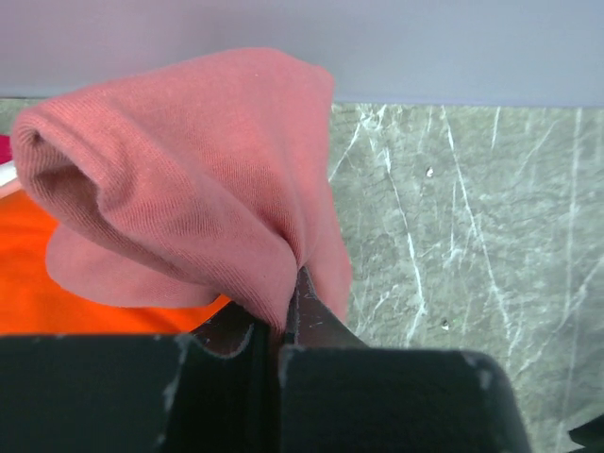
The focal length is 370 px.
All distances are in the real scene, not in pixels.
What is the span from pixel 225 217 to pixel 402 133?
1.372 ft

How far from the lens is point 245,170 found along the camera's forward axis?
117 mm

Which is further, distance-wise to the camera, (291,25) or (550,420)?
(550,420)

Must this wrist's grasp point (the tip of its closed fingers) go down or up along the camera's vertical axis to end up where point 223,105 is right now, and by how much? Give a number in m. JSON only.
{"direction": "up", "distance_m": 0.057}

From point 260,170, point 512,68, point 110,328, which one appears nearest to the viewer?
point 260,170

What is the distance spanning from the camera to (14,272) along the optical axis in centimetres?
24.8

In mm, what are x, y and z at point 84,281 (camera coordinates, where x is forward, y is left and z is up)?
(142, 84, -20)

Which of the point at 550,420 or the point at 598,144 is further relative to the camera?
the point at 598,144

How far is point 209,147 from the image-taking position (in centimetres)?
11.1

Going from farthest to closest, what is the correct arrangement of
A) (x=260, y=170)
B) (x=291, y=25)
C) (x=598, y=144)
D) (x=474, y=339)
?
(x=598, y=144)
(x=474, y=339)
(x=291, y=25)
(x=260, y=170)

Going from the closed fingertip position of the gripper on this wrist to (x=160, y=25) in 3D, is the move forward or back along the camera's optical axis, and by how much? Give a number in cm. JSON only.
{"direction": "forward", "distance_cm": 14.6}

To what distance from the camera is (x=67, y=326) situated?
10.16 inches

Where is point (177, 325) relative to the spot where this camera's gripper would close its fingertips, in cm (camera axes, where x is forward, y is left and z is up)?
(14.0, 9.1, -5.8)

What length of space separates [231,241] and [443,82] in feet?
1.391

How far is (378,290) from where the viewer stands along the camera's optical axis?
446 mm

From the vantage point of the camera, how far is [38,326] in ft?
0.824

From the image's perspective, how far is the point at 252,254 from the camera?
0.102 metres

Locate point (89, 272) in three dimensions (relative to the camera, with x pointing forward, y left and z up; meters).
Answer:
(0.141, 0.081, -0.017)

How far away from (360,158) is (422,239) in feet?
0.422

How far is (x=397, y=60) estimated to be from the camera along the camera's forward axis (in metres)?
0.383

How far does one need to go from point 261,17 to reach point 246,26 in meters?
0.016

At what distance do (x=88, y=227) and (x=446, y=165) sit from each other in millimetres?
468

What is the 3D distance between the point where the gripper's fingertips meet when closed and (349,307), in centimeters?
30.1

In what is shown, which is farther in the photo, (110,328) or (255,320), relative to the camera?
(110,328)

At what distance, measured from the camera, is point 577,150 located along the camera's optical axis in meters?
0.546

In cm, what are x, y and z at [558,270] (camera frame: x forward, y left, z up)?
(51.8, -36.6, -5.9)

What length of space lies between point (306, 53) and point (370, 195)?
0.181 metres
